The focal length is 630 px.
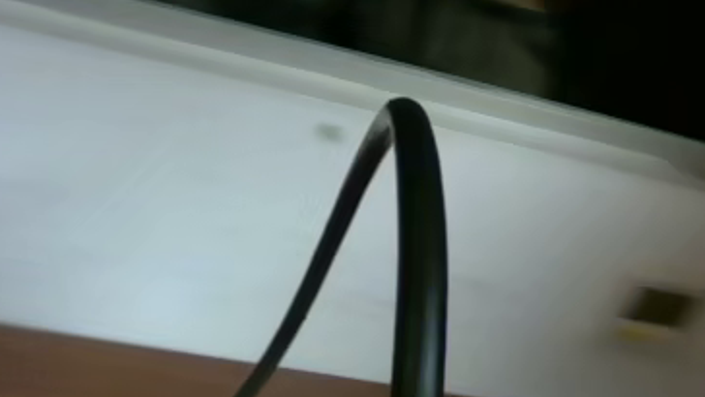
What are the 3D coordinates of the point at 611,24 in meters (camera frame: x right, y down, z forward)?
(0.268, -0.181, 0.636)

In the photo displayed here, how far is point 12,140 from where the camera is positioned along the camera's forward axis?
0.606 meters

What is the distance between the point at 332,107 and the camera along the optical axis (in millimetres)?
571

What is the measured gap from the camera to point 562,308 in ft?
2.305

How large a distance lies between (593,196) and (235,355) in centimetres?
45.2

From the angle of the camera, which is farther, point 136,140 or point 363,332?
point 363,332

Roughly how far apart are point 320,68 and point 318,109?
0.116 ft

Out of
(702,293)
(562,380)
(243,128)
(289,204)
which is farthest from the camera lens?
(562,380)

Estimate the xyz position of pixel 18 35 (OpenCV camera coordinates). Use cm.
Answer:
(-27.0, -13.2, 54.7)

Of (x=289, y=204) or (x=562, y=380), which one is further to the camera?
(x=562, y=380)

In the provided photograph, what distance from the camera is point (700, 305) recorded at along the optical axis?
68.8 centimetres

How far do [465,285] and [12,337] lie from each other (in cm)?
51.3

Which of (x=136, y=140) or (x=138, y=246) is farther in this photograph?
(x=138, y=246)

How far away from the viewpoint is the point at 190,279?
2.281ft

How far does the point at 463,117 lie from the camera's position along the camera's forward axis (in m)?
0.568

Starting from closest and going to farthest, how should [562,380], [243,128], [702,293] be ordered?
[243,128] → [702,293] → [562,380]

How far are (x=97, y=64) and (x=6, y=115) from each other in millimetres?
105

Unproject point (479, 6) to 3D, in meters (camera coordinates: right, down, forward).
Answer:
(0.129, -0.193, 0.634)

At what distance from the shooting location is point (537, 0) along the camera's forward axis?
0.629 metres

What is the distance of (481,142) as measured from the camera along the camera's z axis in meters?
0.584

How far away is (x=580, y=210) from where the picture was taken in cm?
62.3

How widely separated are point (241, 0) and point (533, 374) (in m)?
0.549

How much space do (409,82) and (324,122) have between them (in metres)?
0.086
